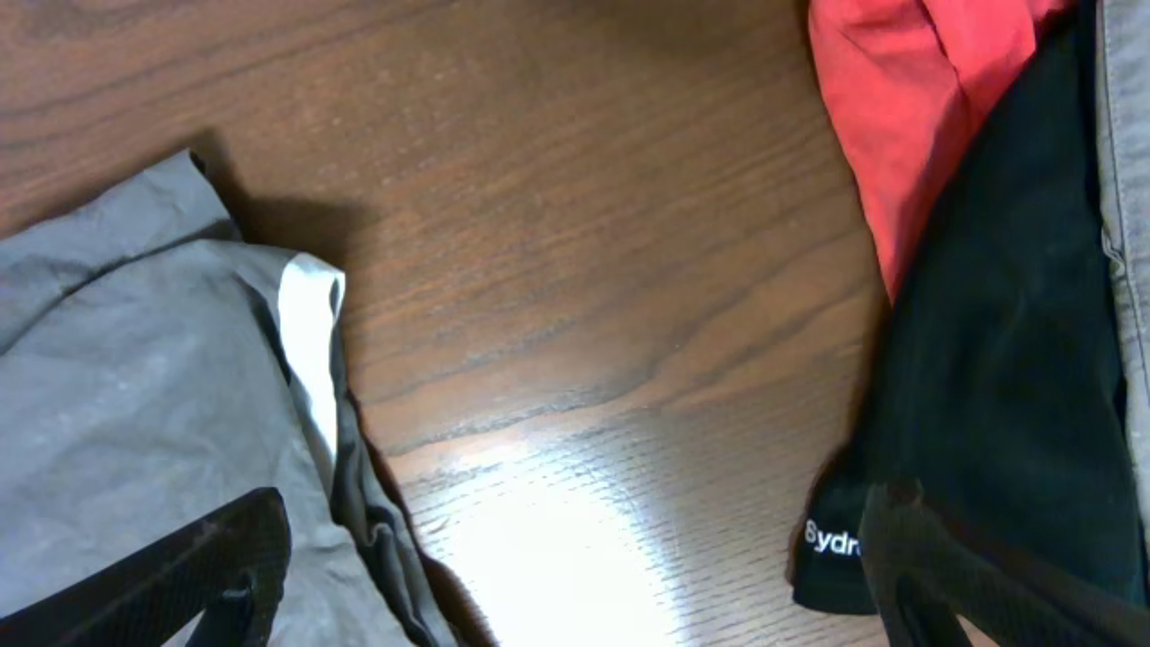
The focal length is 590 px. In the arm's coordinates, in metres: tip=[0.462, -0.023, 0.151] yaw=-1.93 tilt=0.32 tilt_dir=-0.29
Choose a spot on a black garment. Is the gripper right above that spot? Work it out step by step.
Black garment: at (992, 407)
Where the gripper would land: (580, 363)
Error right in the image ≈ 0.169 m
Error up in the image ≈ -0.015 m
Image right, in the arm's axes = (cos(yaw), sin(yaw)) = (cos(-1.93), sin(-1.93)) = (-0.352, -0.936)
Image up, in the arm's axes = (-sin(yaw), cos(yaw)) = (0.936, -0.352)
Move = error right × image right + error up × image up = 0.169 × (-0.352, -0.936) + (-0.015) × (0.936, -0.352) = (-0.074, -0.153) m
Goal = tip + move = (0.462, -0.023) + (-0.074, -0.153) = (0.388, -0.176) m
Length of the move = √((-0.074)² + (-0.153)²) = 0.170 m
Lined up (within 0.02 m)? 0.170 ≥ 0.02, so no
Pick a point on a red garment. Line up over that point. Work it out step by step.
Red garment: at (920, 60)
Where the gripper would land: (580, 363)
Error right in the image ≈ 0.133 m
Error up in the image ≈ 0.124 m
Image right, in the arm's axes = (cos(yaw), sin(yaw)) = (cos(-1.93), sin(-1.93)) = (-0.352, -0.936)
Image up, in the arm's axes = (-sin(yaw), cos(yaw)) = (0.936, -0.352)
Move = error right × image right + error up × image up = 0.133 × (-0.352, -0.936) + 0.124 × (0.936, -0.352) = (0.069, -0.168) m
Goal = tip + move = (0.462, -0.023) + (0.069, -0.168) = (0.531, -0.191) m
Length of the move = √(0.069² + (-0.168)²) = 0.182 m
Already lined up (within 0.02 m)? 0.182 ≥ 0.02, so no
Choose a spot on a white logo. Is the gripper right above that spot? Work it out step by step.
White logo: at (840, 541)
Where the gripper would land: (580, 363)
Error right in the image ≈ 0.113 m
Error up in the image ≈ -0.077 m
Image right, in the arm's axes = (cos(yaw), sin(yaw)) = (cos(-1.93), sin(-1.93)) = (-0.352, -0.936)
Image up, in the arm's axes = (-sin(yaw), cos(yaw)) = (0.936, -0.352)
Move = error right × image right + error up × image up = 0.113 × (-0.352, -0.936) + (-0.077) × (0.936, -0.352) = (-0.112, -0.079) m
Goal = tip + move = (0.462, -0.023) + (-0.112, -0.079) = (0.350, -0.102) m
Length of the move = √((-0.112)² + (-0.079)²) = 0.137 m
Lined up (within 0.02 m)? 0.137 ≥ 0.02, so no
